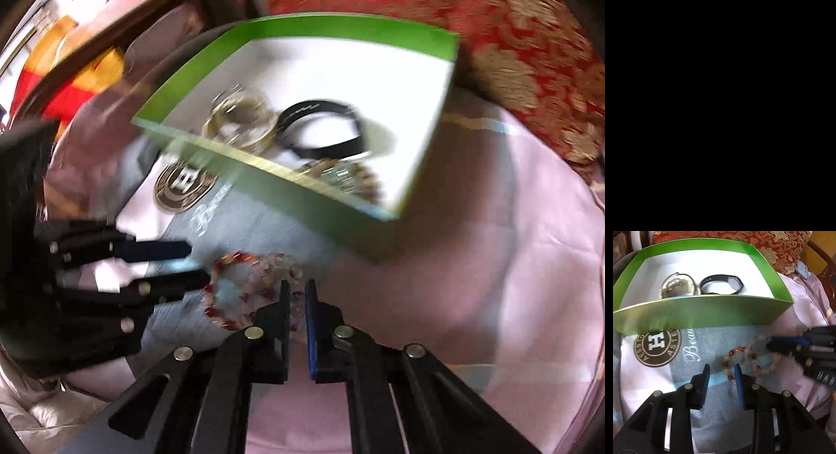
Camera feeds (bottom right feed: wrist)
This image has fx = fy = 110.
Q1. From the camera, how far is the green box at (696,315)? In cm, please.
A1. 12.2

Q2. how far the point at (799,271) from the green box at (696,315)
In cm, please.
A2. 42.2

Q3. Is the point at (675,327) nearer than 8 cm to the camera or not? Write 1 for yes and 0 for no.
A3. 0

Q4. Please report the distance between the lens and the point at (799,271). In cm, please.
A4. 25.2

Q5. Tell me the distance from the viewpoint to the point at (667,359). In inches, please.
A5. 5.1

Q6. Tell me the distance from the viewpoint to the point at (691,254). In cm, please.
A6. 18.3

